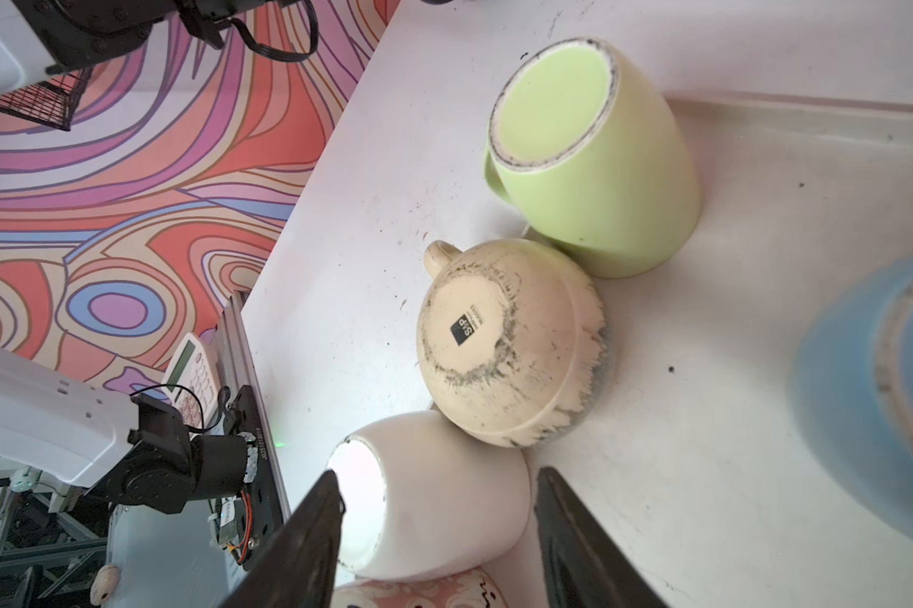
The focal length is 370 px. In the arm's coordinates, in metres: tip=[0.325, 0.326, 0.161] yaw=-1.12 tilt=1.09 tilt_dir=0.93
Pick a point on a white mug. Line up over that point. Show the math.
White mug: at (428, 497)
Where the gripper would land: (607, 474)
Offset right in the picture ≈ -0.056 m
Offset up in the picture ≈ -0.007 m
Picture right, in the arm's axes = (cos(yaw), sin(yaw)) = (cos(-1.12), sin(-1.12)) = (0.436, -0.900)
Picture up, in the arm's axes = (-sin(yaw), cos(yaw)) = (0.900, 0.436)
Move = offset right * picture right + offset up * picture up = -0.056 * (0.436, -0.900) + (-0.007) * (0.900, 0.436) = (-0.031, 0.047) m
New position = tip + move = (0.325, 0.326) + (-0.031, 0.047) = (0.294, 0.373) m
Length of the move = sqrt((-0.031)^2 + 0.047^2) = 0.056 m
Lined up to begin with (within 0.02 m)? 0.056 >= 0.02, so no
